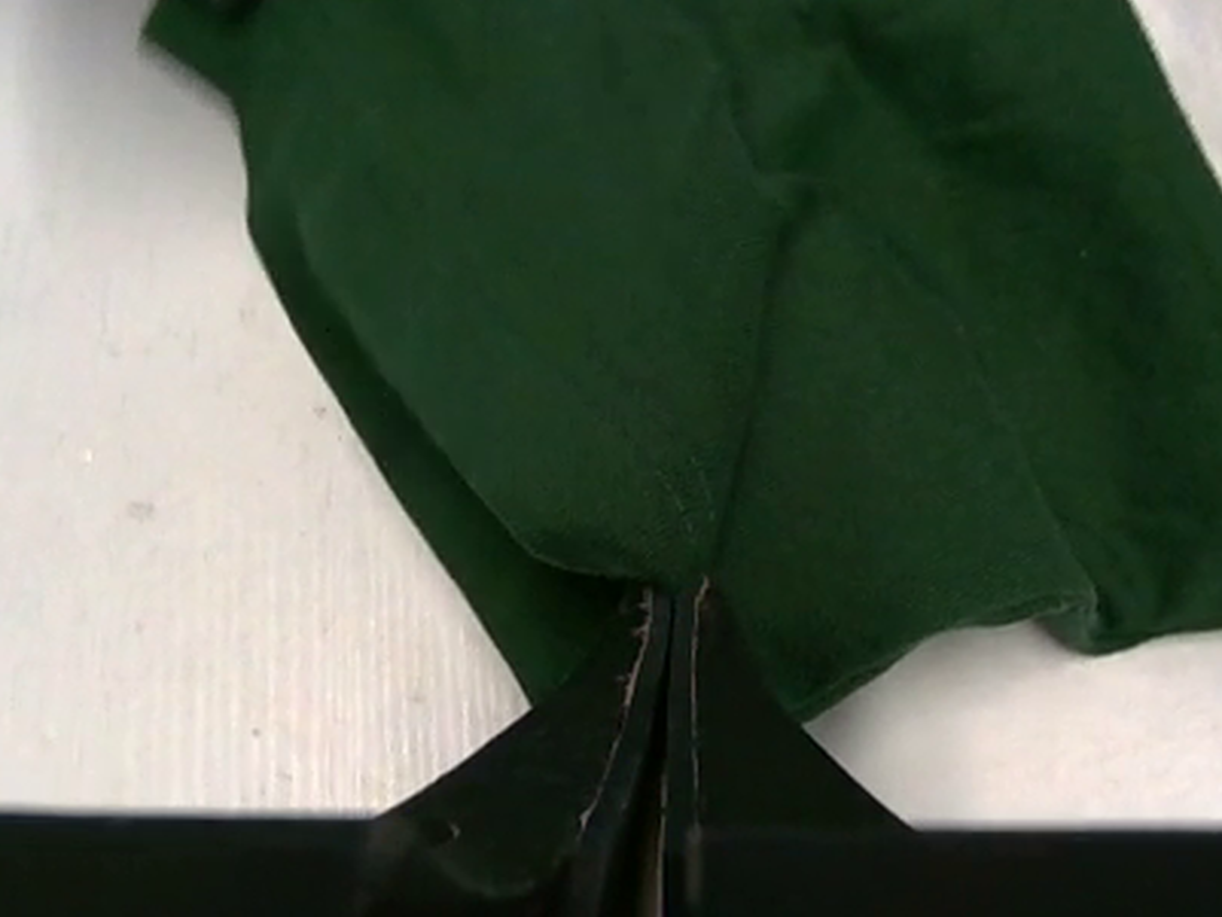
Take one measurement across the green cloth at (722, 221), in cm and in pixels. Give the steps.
Physical span ≈ 16.3 cm
Edge pixels: (313, 349), (1165, 83)
Span in pixels = √((1165 - 313)² + (349 - 83)²) = 893 px
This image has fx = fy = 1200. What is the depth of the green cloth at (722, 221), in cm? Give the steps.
Distance = focal length · physical span / span in pixels = 1200 · 16.3 / 893 = 21.9 cm
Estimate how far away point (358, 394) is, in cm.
21.2
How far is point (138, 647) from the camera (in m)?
0.250
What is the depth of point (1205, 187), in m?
0.213
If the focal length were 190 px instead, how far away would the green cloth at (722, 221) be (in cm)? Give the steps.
Distance = focal length · physical span / span in pixels = 190 · 16.3 / 893 = 3.5 cm
